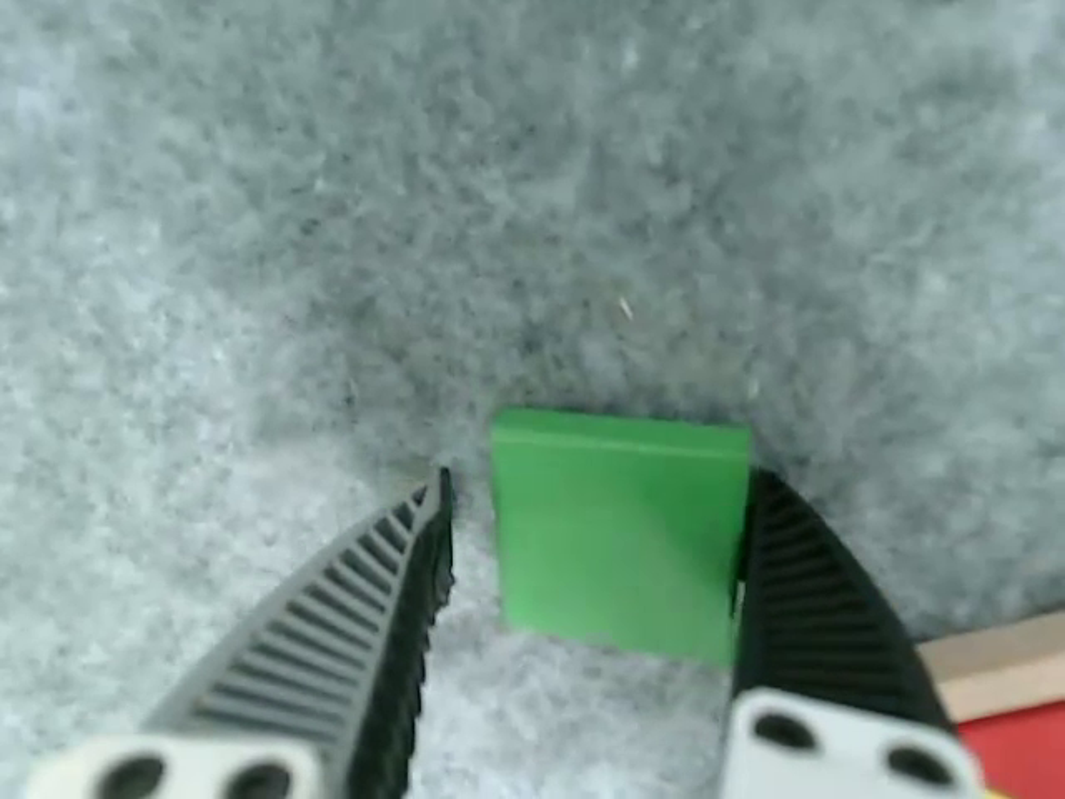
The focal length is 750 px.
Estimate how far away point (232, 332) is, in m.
0.10
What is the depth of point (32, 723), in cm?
13.1
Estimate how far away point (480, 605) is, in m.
0.12
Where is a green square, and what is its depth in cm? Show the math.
Position in the image: (619, 511)
Edge pixels: (499, 524), (736, 546)
Apparent span = sqrt((736 - 499)^2 + (546 - 524)^2) = 238 px
True span: about 3.4 cm
Depth = focal length * true span / apparent span = 750 * 3.4 / 238 = 10.7 cm
